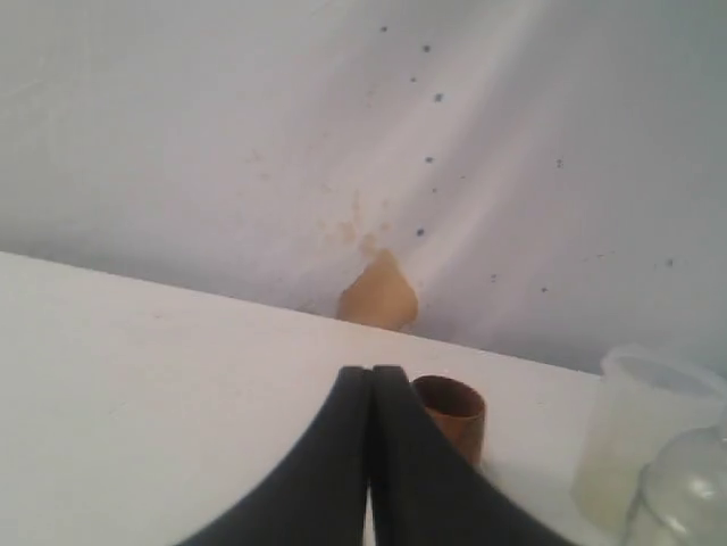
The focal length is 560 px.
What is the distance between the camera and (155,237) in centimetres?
80.2

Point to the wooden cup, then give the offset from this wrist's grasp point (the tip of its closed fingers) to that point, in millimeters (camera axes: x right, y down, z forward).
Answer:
(454, 415), offset (81, 117, 380)

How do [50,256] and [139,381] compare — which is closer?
[139,381]

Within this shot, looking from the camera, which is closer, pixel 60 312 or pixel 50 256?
pixel 60 312

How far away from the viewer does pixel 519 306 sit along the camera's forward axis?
2.640 feet

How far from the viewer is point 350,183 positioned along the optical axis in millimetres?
767

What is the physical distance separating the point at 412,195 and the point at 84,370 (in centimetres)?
44.7

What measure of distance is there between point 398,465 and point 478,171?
0.706m

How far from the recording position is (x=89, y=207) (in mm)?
793

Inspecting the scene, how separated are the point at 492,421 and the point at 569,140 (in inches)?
14.83

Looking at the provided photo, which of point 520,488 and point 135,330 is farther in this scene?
point 135,330

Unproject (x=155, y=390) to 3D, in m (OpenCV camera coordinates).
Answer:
(-0.201, 0.138, 0.547)

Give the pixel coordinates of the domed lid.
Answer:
(687, 501)

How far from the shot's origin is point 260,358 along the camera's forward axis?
0.645 meters

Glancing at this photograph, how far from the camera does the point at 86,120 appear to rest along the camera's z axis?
75.4 cm

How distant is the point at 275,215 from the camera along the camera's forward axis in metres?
0.783

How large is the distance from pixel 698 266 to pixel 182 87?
0.736m

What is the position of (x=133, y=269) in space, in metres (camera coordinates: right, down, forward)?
(-0.334, 0.031, 0.820)

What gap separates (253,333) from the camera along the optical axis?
70.1 centimetres
